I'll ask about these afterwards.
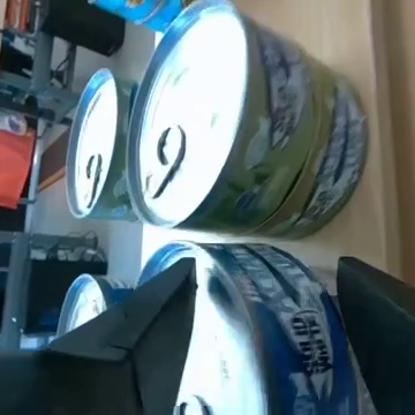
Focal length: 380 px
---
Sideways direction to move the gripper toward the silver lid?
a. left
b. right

a.

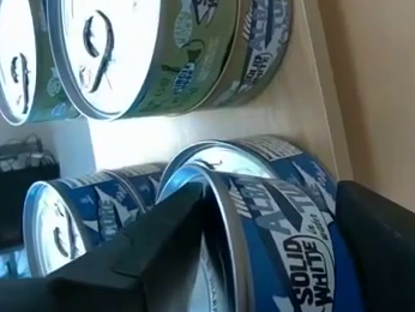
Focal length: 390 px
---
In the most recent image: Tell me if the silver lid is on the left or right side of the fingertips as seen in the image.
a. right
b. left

b.

